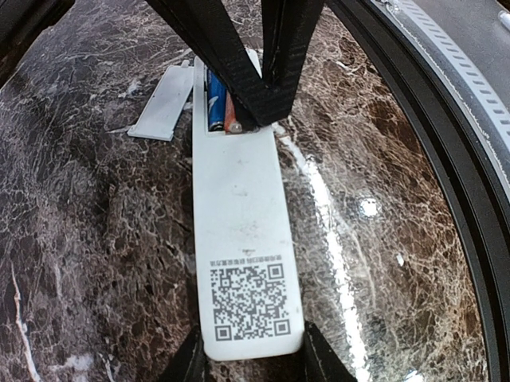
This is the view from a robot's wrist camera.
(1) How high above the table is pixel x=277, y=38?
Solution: Roughly 53 millimetres
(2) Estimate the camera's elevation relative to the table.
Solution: Roughly 114 millimetres
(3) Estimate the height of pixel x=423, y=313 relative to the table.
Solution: Roughly 0 millimetres
